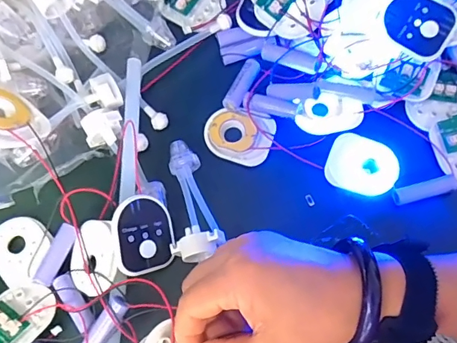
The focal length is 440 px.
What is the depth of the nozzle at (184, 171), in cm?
34.8
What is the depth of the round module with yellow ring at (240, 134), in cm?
37.4
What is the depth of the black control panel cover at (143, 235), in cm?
33.3
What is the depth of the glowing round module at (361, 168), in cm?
36.3
